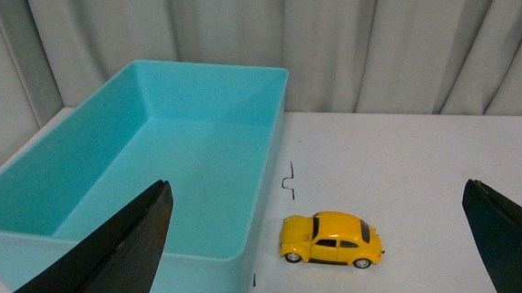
Prompt: What forward distance along the approach axis separates the fingertips from the yellow beetle toy?
Response: 165 mm

Prompt: Does the yellow beetle toy lie left or right of the jaws?
Response: right

Prompt: how much up/down does the arm need to go, in the end effector's frame, to face the yellow beetle toy straight on
Response: 221 mm down

